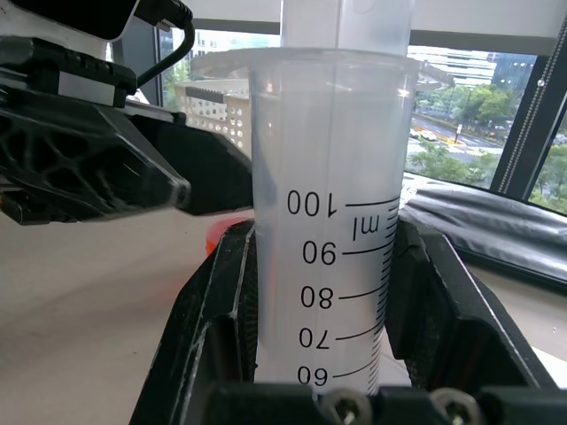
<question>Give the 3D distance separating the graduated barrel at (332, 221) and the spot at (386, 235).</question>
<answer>1.4 cm</answer>
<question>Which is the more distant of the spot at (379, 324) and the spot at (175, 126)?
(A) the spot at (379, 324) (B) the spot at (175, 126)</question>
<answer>B</answer>
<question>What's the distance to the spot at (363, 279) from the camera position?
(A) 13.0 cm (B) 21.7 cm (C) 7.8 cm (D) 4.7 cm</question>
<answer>C</answer>
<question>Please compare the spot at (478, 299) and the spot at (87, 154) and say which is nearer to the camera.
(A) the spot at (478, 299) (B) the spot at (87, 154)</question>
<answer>A</answer>
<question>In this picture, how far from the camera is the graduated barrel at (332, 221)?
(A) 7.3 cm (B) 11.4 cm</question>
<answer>A</answer>
